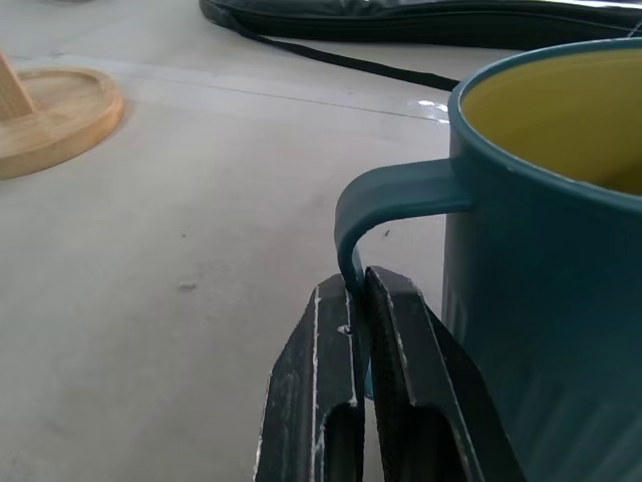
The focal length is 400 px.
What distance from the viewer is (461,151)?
7.3 centimetres

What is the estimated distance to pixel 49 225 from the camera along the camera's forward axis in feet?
0.63

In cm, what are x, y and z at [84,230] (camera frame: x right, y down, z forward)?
(-11.1, -0.5, 18.9)

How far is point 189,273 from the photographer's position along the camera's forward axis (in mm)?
168

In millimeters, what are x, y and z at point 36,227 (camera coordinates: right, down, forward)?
(-137, -6, 192)

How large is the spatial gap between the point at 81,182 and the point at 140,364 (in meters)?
0.13

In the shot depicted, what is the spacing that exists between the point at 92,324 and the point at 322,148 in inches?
5.90

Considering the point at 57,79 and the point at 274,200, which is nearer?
the point at 274,200

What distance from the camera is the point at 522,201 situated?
6.2cm

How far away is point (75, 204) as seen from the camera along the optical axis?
0.671ft

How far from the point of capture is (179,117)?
26.7 centimetres

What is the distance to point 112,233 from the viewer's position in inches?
7.37

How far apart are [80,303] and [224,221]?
0.07 meters

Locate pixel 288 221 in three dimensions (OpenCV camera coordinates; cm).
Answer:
(-1.3, -0.9, 18.9)

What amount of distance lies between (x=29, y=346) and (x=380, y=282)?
13.8 centimetres

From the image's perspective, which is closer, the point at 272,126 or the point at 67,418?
the point at 67,418

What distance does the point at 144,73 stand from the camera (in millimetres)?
323

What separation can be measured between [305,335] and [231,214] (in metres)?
0.13

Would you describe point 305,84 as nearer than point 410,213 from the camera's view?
No

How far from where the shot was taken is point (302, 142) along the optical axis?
0.24 m

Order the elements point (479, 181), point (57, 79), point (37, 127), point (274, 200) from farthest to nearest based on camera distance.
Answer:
point (57, 79), point (37, 127), point (274, 200), point (479, 181)

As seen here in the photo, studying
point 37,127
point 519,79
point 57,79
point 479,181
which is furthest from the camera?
point 57,79

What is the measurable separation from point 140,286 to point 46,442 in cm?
6.2
